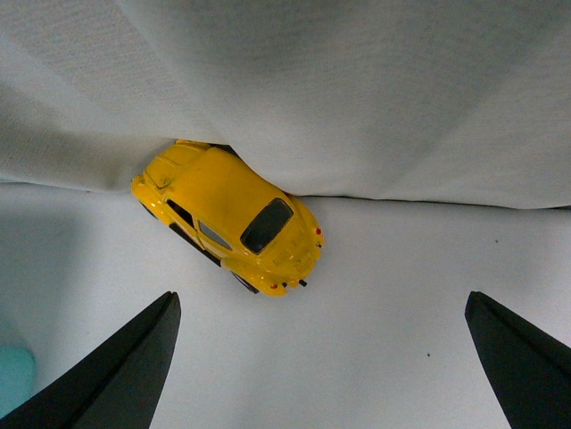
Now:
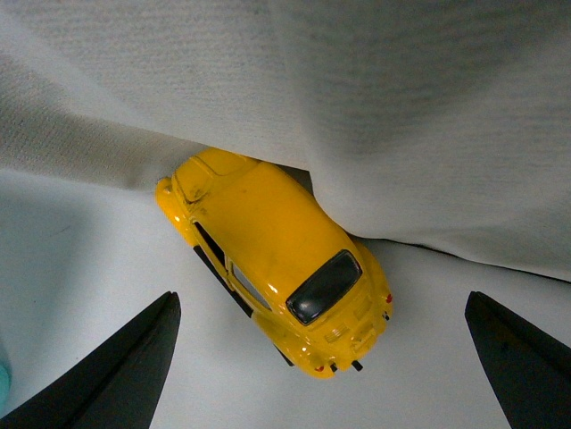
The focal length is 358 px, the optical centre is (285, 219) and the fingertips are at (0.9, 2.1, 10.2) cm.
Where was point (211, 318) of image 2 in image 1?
[191, 276]
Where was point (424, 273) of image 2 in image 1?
[347, 215]
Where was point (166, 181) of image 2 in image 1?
[139, 178]
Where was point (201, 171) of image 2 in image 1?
[165, 164]
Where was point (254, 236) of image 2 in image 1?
[211, 197]
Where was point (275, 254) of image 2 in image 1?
[227, 206]
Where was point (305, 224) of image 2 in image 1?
[246, 184]
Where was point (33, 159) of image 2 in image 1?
[38, 167]
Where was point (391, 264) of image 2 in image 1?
[321, 212]
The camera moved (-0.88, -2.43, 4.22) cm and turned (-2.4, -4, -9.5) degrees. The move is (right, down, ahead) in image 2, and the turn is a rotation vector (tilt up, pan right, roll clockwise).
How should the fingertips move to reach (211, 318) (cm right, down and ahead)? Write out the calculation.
Same point in image 1: (191, 276)
Lens distortion: small
With the camera's turn undone = (191, 276) rotated by (2.4, 4, 9.5) degrees = (211, 246)
Disparity in y = 246 - 318 = -72 px
Pixels from centre = 246 - 219 = 27 px
Depth = (focal length · move down - pixels from centre · move ahead) / disparity = (358 · (-2.43) - 27 · 4.22) / (-72) = (-869.94 - 113.94) / (-72) = -983.88 / (-72) = 13.7 cm
Right of the camera = (x - centre x) · depth / focal length = (211 - 285) · 13.7 / 358 = -2.8 cm
Down from the camera = (y - centre y) · depth / focal length = (318 - 219) · 13.7 / 358 = 3.8 cm
Offset = (right, down, depth) - fingertips = (-2.8, 3.8, 13.7) - (0.9, 2.1, 10.2) = (-3.7, 1.7, 3.5) cm
Between the fingers? no
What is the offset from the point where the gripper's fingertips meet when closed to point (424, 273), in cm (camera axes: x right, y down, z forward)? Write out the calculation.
Same point in image 1: (347, 215)
Lens distortion: small
With the camera's turn undone = (347, 215) rotated by (2.4, 4, 9.5) degrees = (374, 212)
Disparity in y = 212 - 273 = -61 px
Pixels from centre = 212 - 219 = -7 px
Depth = (focal length · move down - pixels from centre · move ahead) / disparity = (358 · (-2.43) - (-7) · 4.22) / (-61) = (-869.94 - (-29.54)) / (-61) = -840.4 / (-61) = 13.8 cm
Right of the camera = (x - centre x) · depth / focal length = (424 - 285) · 13.8 / 358 = 5.4 cm
Down from the camera = (y - centre y) · depth / focal length = (273 - 219) · 13.8 / 358 = 2.1 cm
Offset = (right, down, depth) - fingertips = (5.4, 2.1, 13.8) - (0.9, 2.1, 10.2) = (4.5, 0.0, 3.6) cm
Between the fingers? no
